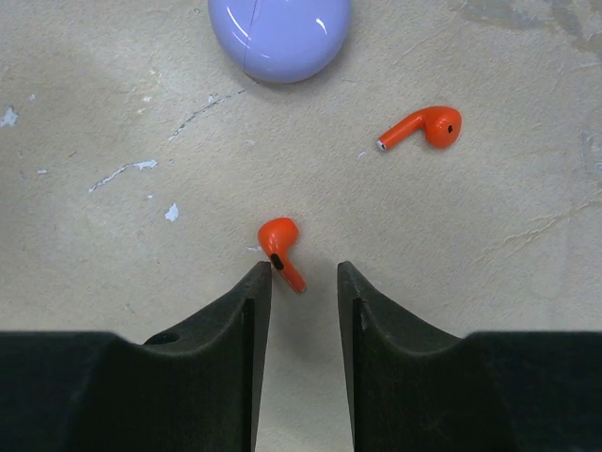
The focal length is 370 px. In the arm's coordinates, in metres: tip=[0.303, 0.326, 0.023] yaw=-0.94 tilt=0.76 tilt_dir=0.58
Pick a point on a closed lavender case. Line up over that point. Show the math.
Closed lavender case: pixel (279, 32)
Spot straight below the gripper: (303, 264)
Offset right in the image ≈ -0.008 m
Offset up in the image ≈ 0.085 m
Image right, in the arm's axes = (cos(yaw), sin(yaw)) = (cos(-0.94), sin(-0.94)) = (0.590, -0.808)
Image up, in the arm's axes = (-sin(yaw), cos(yaw)) = (0.808, 0.590)
Move = offset right × image right + offset up × image up = -0.008 × (0.590, -0.808) + 0.085 × (0.808, 0.590) = (0.064, 0.057) m
Target = tip + move = (0.303, 0.326) + (0.064, 0.057) = (0.367, 0.383) m
Length of the move = √(0.064² + 0.057²) = 0.086 m
Already lined up (within 0.02 m)? 0.086 ≥ 0.02, so no
